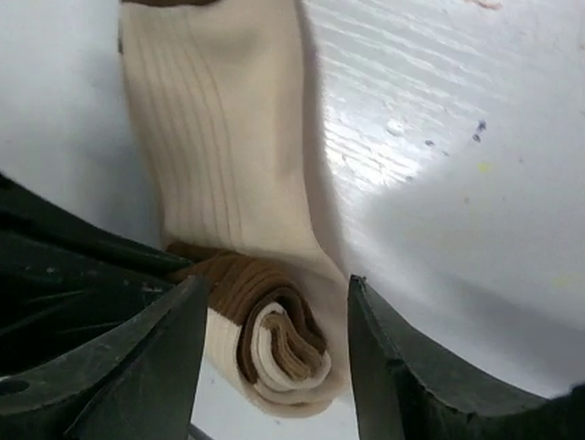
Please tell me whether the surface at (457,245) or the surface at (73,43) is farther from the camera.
The surface at (73,43).
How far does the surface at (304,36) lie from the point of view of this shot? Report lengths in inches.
7.4 in.
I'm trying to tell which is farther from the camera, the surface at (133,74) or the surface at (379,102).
The surface at (133,74).
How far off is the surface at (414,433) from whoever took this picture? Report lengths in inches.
2.6 in.
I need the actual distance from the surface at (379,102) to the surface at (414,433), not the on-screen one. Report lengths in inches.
5.3 in.
